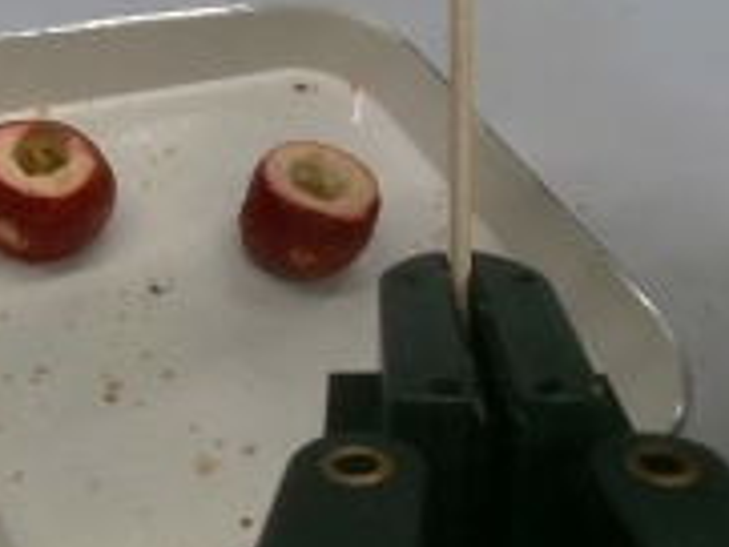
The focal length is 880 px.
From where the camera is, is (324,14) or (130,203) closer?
(130,203)

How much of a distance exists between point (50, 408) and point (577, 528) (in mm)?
113

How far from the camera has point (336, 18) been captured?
0.243 m

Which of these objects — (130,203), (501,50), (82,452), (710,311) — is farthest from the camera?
(501,50)

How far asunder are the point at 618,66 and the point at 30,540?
0.842 ft

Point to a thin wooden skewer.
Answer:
(461, 18)

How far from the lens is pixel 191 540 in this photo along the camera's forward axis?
14.9 centimetres

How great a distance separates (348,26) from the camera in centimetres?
24.5

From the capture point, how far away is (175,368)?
17.1cm

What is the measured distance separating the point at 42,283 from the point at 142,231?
2.6cm

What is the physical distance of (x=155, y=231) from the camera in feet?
0.631

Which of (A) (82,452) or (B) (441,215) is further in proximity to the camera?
(B) (441,215)

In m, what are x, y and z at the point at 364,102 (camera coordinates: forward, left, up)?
(0.248, 0.000, 0.048)

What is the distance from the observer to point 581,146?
273mm

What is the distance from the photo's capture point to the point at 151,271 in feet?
0.606

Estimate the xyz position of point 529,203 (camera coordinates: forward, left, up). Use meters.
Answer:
(0.221, -0.042, 0.018)

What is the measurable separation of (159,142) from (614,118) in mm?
157

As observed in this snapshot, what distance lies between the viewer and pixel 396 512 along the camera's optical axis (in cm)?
6.4
